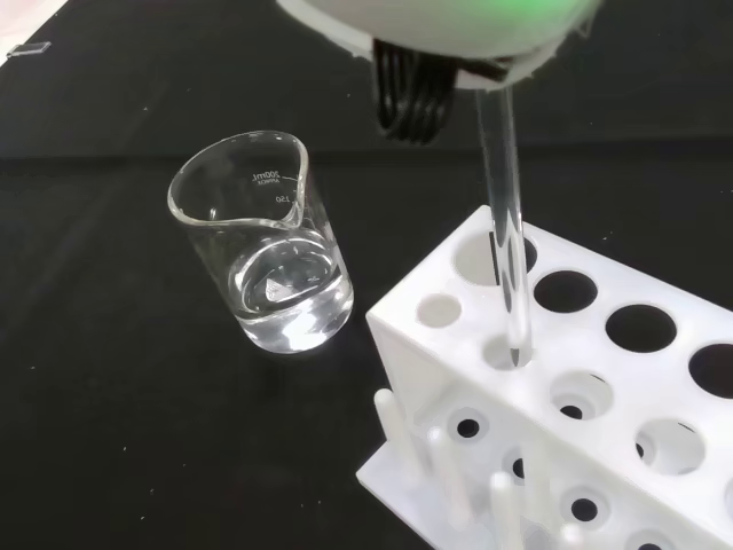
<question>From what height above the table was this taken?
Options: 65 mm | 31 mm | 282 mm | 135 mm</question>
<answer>282 mm</answer>
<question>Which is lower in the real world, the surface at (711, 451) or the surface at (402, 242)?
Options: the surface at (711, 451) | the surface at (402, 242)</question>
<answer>the surface at (402, 242)</answer>
